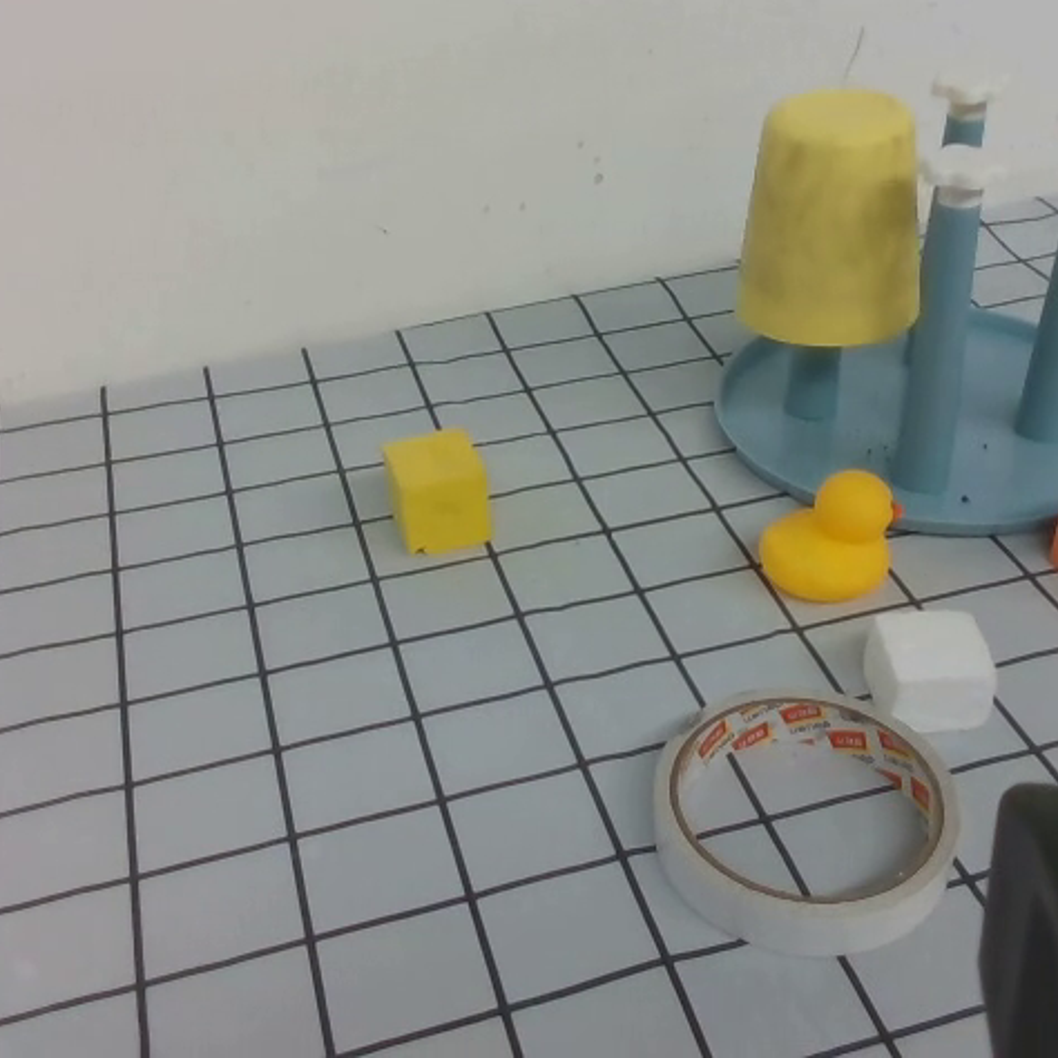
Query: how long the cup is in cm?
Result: Taking its longest dimension, the cup measures about 10.3 cm.
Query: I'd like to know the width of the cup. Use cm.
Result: The span of the cup from edge to edge is 6.7 cm.
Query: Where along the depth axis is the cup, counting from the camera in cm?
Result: The camera's distance to the cup comes out to 53.2 cm.
